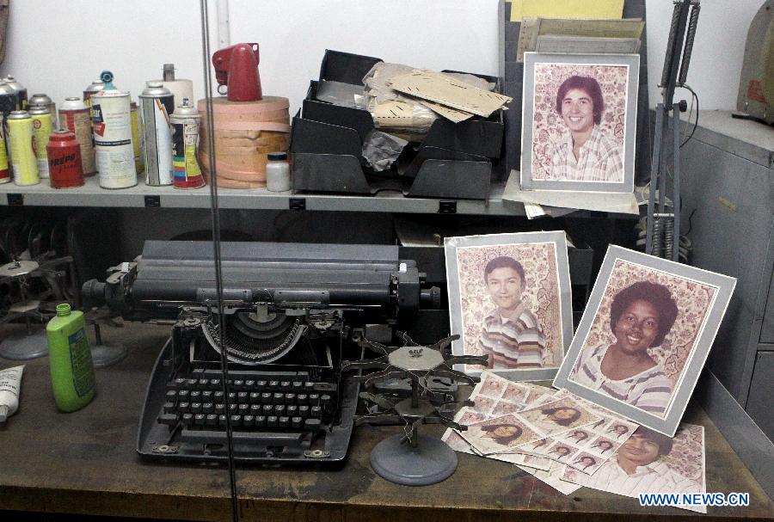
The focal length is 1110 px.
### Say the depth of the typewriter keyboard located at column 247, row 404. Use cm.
170.4 cm

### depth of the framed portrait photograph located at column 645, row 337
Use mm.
1826 mm

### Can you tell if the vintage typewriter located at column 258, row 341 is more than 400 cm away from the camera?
no

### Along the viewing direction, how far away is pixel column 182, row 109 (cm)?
182.9 cm

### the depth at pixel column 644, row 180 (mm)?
1939 mm

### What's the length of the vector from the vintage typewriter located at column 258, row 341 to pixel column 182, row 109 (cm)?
41.1 cm

